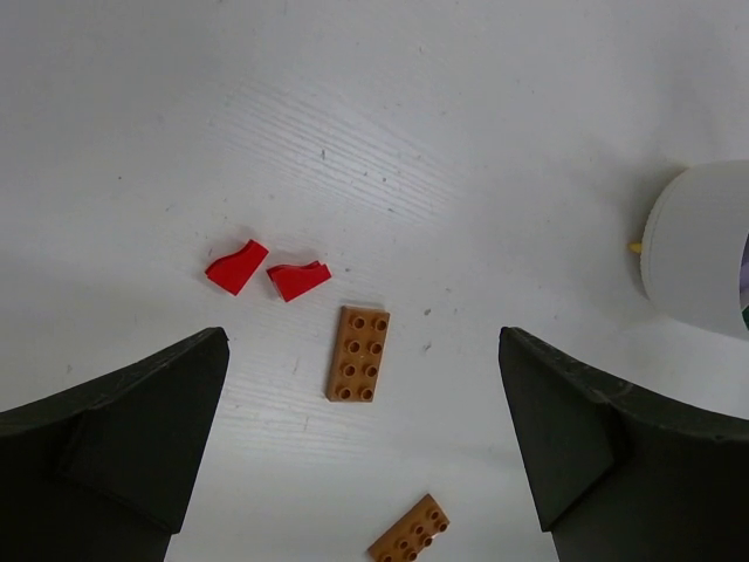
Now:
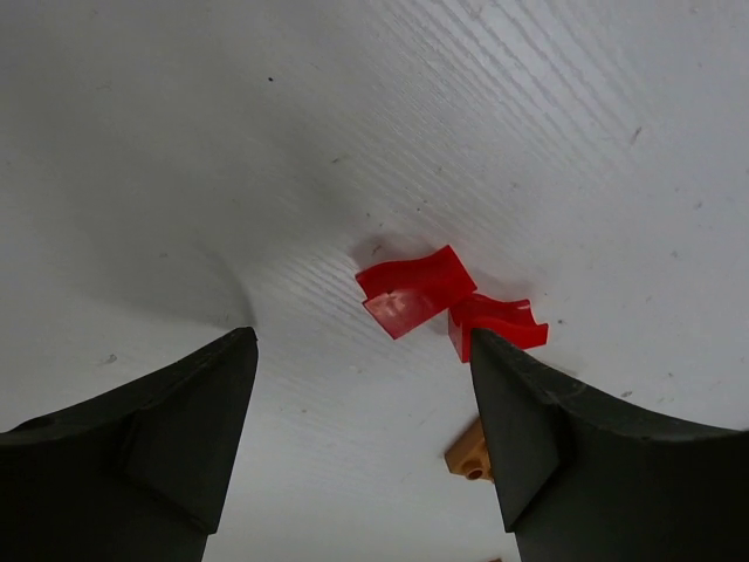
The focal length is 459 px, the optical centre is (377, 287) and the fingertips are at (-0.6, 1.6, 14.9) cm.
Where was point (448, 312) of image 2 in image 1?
[267, 276]
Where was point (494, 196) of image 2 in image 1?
[263, 205]
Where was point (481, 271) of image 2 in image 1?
[279, 249]
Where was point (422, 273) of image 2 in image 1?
[239, 256]
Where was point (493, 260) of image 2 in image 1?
[282, 241]
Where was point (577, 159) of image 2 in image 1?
[298, 173]
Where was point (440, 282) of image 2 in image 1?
[254, 261]
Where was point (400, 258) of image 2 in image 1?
[226, 254]
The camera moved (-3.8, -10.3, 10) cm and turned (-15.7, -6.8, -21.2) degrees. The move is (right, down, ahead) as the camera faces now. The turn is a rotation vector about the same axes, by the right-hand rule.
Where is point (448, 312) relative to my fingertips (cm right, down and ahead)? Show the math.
Same point in image 1: (267, 276)
Lens distortion: small
With the camera's turn undone = (267, 276) rotated by (15.7, 6.8, 21.2) degrees = (353, 119)
Disparity in y = 119 - 312 = -193 px
Pixels from centre = 119 - 287 = -168 px
Depth = (focal length × move down - pixels from centre × move ahead) / disparity = (459 × (-10.3) - (-168) × 10) / (-193) = (-4727.7 - (-1680)) / (-193) = -3047.7 / (-193) = 15.8 cm
Right of the camera = (x - centre x) × depth / focal length = (448 - 377) × 15.8 / 459 = 2.4 cm
Down from the camera = (y - centre y) × depth / focal length = (312 - 287) × 15.8 / 459 = 0.9 cm
Offset = (right, down, depth) - fingertips = (2.4, 0.9, 15.8) - (-0.6, 1.6, 14.9) = (3.0, -0.7, 0.9) cm
Between the fingers? maybe
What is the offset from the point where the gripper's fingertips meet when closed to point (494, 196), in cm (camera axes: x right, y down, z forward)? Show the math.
Same point in image 1: (263, 205)
Lens distortion: small
With the camera's turn undone = (263, 205) rotated by (15.7, 6.8, 21.2) degrees = (374, 41)
Disparity in y = 41 - 196 = -155 px
Pixels from centre = 41 - 287 = -246 px
Depth = (focal length × move down - pixels from centre × move ahead) / disparity = (459 × (-10.3) - (-246) × 10) / (-155) = (-4727.7 - (-2460)) / (-155) = -2267.7 / (-155) = 14.6 cm
Right of the camera = (x - centre x) × depth / focal length = (494 - 377) × 14.6 / 459 = 3.7 cm
Down from the camera = (y - centre y) × depth / focal length = (196 - 287) × 14.6 / 459 = -2.9 cm
Offset = (right, down, depth) - fingertips = (3.7, -2.9, 14.6) - (-0.6, 1.6, 14.9) = (4.3, -4.5, -0.3) cm
Between the fingers? no
